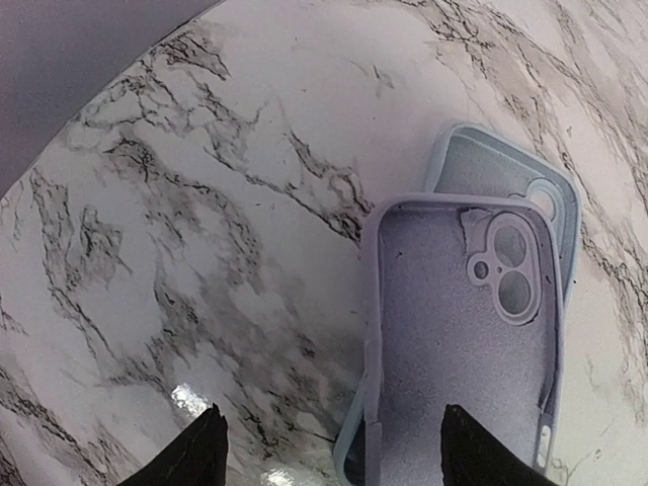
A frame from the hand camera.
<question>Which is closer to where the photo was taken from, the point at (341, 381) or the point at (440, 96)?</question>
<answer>The point at (341, 381)</answer>
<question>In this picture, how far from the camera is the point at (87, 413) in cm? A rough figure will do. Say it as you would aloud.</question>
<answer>Ten centimetres</answer>
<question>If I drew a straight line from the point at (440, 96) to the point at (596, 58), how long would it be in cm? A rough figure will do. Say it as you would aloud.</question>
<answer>Fifteen centimetres</answer>
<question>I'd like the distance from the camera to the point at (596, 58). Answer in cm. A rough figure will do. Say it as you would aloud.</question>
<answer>Sixteen centimetres</answer>
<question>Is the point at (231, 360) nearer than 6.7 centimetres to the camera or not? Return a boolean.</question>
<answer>False</answer>
